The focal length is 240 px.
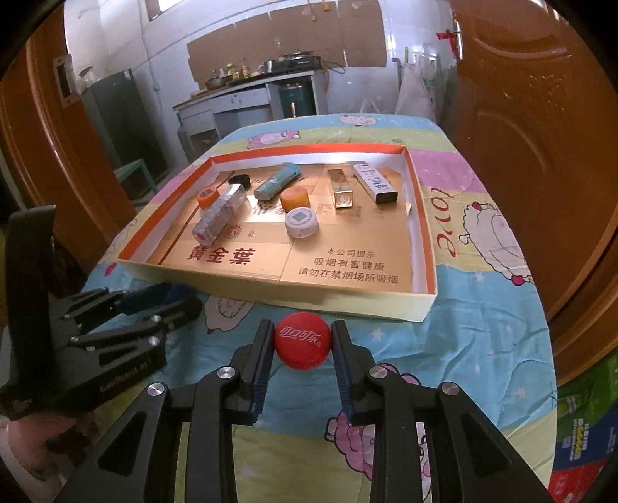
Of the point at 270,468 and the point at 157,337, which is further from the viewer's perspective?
the point at 157,337

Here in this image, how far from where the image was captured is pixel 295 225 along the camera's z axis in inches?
8.19

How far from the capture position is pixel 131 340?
0.112 meters

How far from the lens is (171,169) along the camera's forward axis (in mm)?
2443

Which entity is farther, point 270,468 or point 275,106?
point 275,106

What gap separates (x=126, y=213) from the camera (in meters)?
0.321

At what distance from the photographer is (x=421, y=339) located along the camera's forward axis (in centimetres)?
13.6

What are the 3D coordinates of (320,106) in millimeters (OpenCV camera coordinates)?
(112, -1133, 1440)

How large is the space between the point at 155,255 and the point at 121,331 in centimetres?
15.5

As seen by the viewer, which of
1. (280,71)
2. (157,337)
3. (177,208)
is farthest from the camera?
(280,71)

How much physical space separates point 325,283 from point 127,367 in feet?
0.475

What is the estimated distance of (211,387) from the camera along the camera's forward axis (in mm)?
67

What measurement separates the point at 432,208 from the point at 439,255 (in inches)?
2.76

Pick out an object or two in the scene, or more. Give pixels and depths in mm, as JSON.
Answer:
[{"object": "red bottle cap", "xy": [301, 340], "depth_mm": 113}]

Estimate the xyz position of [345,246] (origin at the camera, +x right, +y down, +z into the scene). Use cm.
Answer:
(3.4, -1.5, 20.0)

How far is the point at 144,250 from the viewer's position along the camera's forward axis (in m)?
0.239

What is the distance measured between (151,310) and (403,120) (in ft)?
1.943

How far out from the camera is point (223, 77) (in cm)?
132.8
